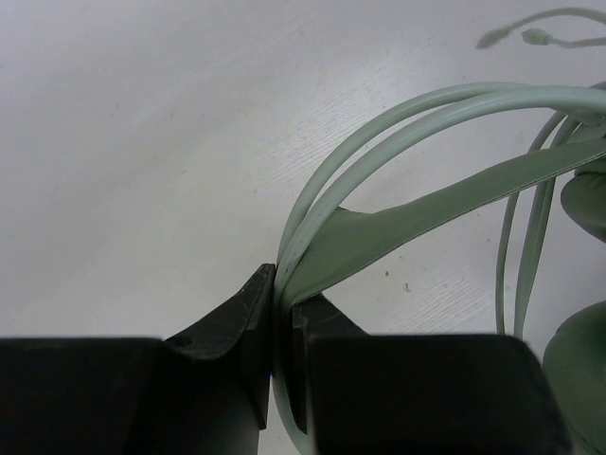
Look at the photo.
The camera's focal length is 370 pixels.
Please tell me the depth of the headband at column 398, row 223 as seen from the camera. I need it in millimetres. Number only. 107
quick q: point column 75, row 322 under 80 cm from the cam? yep
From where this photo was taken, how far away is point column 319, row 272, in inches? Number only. 4.3
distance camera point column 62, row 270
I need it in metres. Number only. 0.395
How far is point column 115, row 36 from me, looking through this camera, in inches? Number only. 15.7
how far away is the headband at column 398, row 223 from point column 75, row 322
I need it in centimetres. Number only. 41.1
